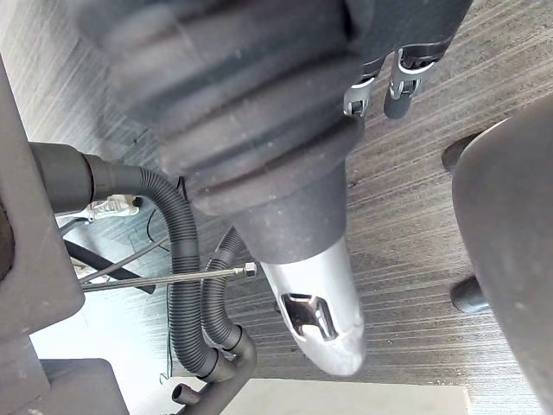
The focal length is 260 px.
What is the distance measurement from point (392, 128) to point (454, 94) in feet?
0.41

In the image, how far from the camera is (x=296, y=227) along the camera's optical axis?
0.271ft

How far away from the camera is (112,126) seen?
3.286 ft

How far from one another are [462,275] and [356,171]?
0.33 metres

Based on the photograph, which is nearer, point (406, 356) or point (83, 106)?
point (406, 356)

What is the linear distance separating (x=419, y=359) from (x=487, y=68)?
649mm

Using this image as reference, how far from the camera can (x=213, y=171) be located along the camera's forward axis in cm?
5.0

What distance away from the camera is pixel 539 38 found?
1.516 ft

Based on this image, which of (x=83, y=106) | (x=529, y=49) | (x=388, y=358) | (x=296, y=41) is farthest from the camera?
(x=83, y=106)

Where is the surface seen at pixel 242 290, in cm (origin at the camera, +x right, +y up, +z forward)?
(-8.7, -23.2, 83.5)

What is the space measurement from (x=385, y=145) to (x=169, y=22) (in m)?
0.64

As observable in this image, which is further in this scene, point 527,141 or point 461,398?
point 461,398

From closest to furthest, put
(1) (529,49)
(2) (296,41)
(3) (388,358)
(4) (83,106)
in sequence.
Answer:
(2) (296,41)
(1) (529,49)
(3) (388,358)
(4) (83,106)

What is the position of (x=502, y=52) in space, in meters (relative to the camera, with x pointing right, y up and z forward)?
(0.446, 0.318, 0.489)

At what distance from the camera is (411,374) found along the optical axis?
25.36 inches

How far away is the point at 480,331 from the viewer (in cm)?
57.5

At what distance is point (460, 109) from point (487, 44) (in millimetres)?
125

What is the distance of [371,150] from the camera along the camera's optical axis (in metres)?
0.61

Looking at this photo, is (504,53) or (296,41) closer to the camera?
(296,41)

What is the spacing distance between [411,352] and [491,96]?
587mm

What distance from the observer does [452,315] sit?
1.946 feet

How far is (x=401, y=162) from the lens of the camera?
591mm

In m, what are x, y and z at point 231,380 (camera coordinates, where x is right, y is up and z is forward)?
(-0.073, -0.310, 0.499)
